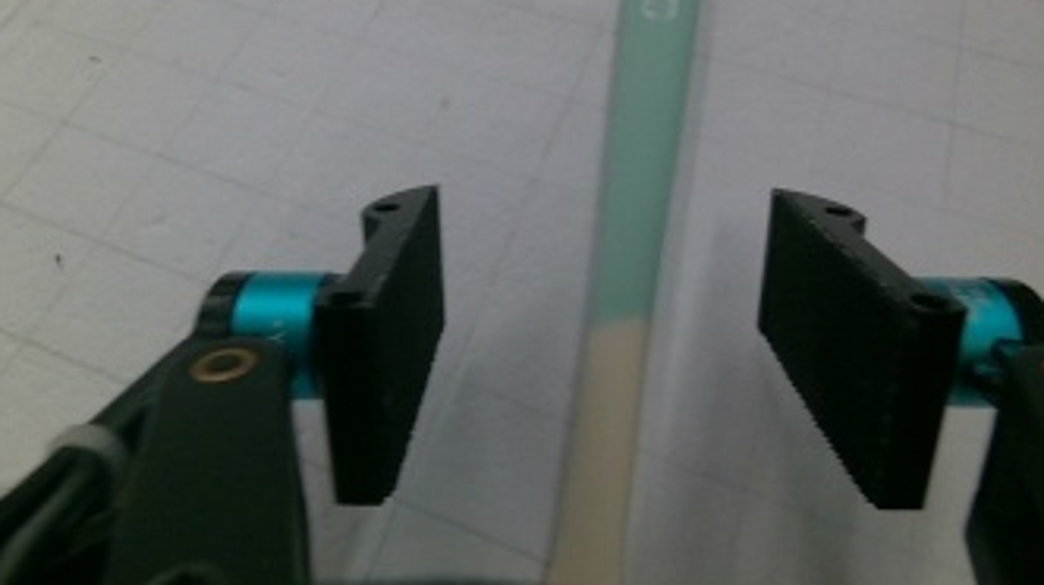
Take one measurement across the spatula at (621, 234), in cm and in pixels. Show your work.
Physical size ~ 1.2 cm
Edges: (596, 231), (661, 240)
Size in the image = sqrt((661 - 596)**2 + (240 - 231)**2) = 66 px
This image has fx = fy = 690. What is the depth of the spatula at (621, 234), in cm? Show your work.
Depth = focal length * physical size / size in the image = 690 * 1.2 / 66 = 12.5 cm
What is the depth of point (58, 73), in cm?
14.3
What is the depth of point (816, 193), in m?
0.13
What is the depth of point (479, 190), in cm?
12.8
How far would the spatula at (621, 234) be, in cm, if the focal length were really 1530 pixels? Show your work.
Depth = focal length * physical size / size in the image = 1530 * 1.2 / 66 = 27.8 cm
